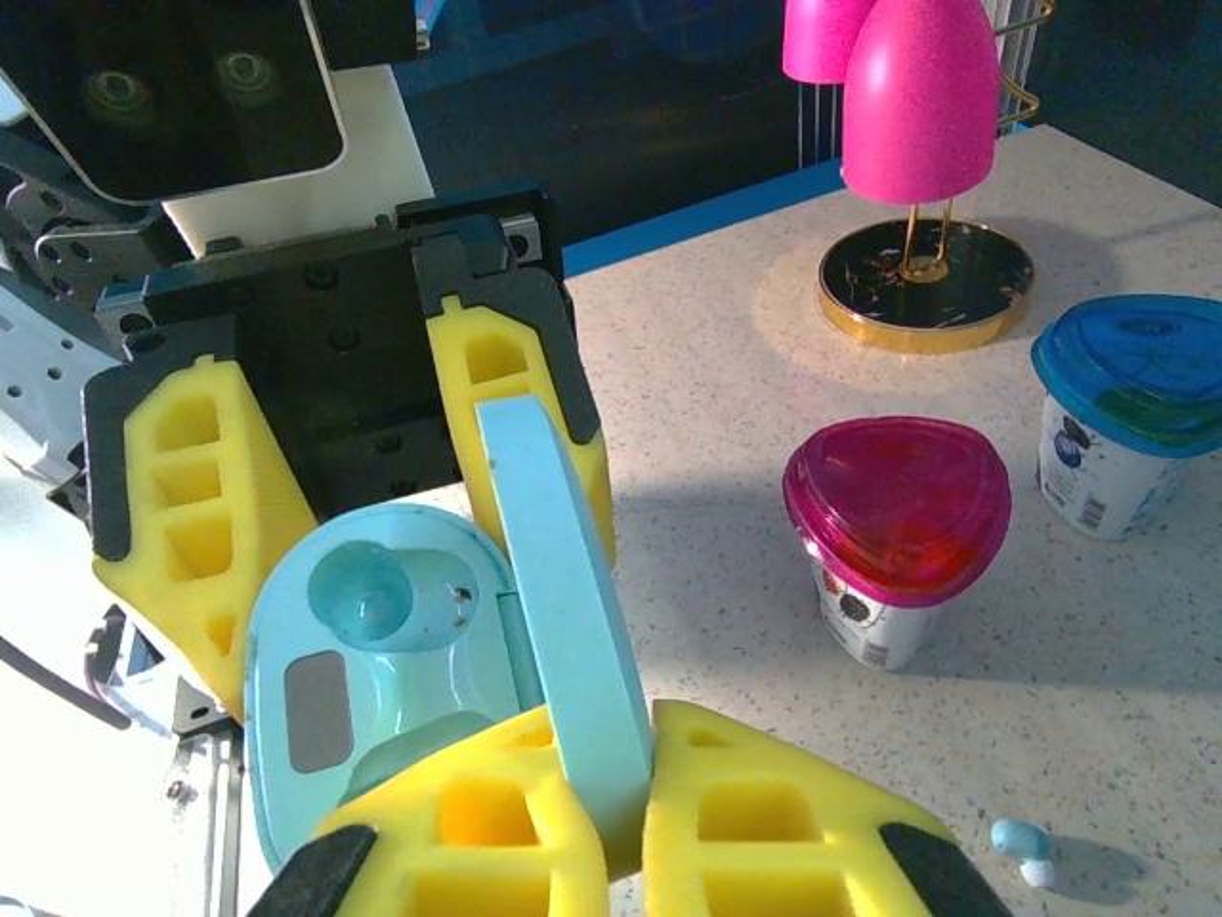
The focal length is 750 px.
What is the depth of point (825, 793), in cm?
6.7
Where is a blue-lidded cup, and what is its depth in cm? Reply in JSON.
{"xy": [1137, 411], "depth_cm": 34.0}
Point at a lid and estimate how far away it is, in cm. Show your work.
Position in the image: (573, 612)
Edge pixels: (519, 398), (632, 850)
Span in the image = √((632 - 519)² + (850 - 398)²) = 466 px
Real span ≈ 5.0 cm
Depth = focal length · real span / span in the image = 750 · 5.0 / 466 = 8.0 cm
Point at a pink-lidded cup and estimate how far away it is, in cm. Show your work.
Position in the image: (898, 526)
Edge pixels: (810, 565), (1011, 497)
Span in the image = √((1011 - 810)² + (565 - 497)²) = 212 px
Real span ≈ 8.9 cm
Depth = focal length · real span / span in the image = 750 · 8.9 / 212 = 31.5 cm
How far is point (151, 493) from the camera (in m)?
0.119
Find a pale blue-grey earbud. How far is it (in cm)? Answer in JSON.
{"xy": [1022, 847], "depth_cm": 30.5}
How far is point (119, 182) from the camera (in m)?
0.118
